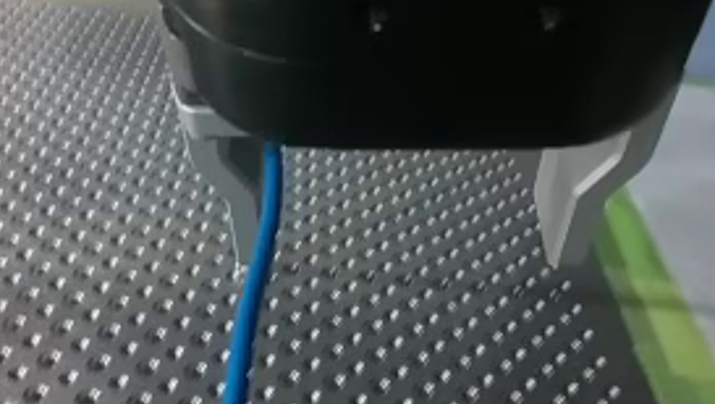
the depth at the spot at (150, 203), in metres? approx. 0.441 m
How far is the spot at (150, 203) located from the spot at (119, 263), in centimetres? approx. 5.8 cm
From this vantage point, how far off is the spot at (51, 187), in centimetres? approx. 43.9 cm
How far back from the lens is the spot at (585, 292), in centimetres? approx. 43.6 cm
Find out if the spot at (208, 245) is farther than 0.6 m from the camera no
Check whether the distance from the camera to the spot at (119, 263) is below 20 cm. no
